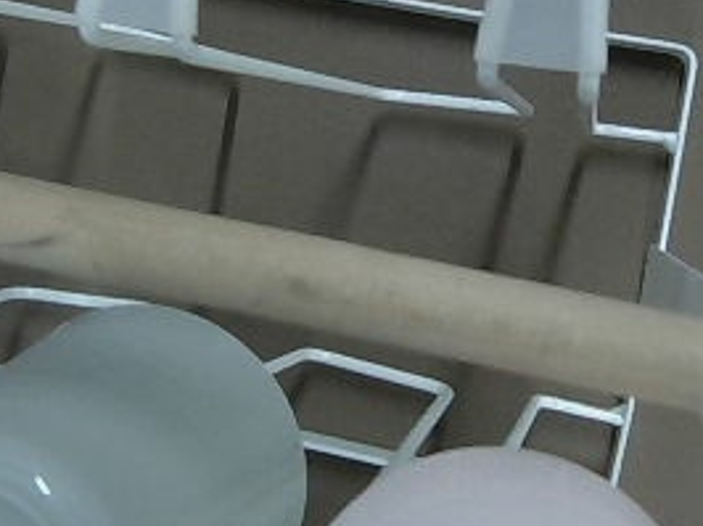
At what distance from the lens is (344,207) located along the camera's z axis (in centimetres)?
35.6

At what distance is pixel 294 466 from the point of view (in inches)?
10.90

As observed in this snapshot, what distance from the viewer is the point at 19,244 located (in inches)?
7.47

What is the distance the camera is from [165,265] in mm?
186

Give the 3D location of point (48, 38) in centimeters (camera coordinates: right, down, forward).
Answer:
(-9.1, -6.7, 36.7)

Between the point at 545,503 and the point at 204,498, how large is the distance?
0.254 ft

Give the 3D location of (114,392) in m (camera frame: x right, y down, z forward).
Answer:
(-0.044, 0.024, 0.235)

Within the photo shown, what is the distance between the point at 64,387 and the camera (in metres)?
0.230

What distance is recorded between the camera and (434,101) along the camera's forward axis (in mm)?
348

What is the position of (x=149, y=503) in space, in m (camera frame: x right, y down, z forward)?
(-0.035, 0.042, 0.222)

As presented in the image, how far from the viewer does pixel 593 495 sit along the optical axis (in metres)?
0.190

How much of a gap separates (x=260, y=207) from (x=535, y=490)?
18.6 centimetres

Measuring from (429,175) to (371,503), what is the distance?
169 mm

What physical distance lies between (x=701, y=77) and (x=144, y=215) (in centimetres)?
20.4

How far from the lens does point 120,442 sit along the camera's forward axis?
0.732 ft

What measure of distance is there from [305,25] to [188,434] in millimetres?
155

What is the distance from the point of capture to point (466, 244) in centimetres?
35.2

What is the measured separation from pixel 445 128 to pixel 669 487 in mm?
120
